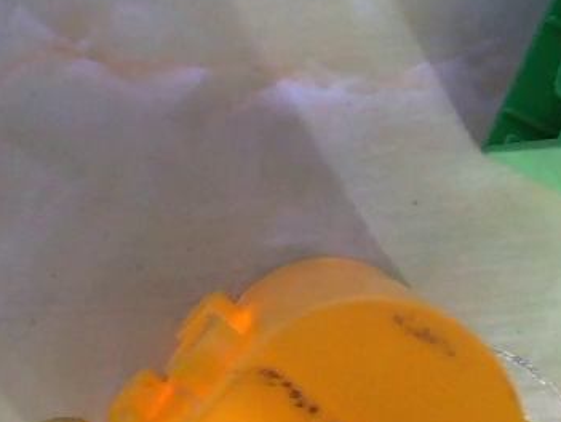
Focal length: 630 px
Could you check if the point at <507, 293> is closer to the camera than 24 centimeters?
Yes

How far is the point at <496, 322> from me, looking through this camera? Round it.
11 centimeters

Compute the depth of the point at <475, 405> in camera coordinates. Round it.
7 centimeters

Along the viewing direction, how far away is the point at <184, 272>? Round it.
10 centimeters

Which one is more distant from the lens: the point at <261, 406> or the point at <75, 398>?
The point at <75, 398>

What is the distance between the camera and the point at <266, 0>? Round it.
10 centimeters

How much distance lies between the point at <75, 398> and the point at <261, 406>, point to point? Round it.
5 centimeters

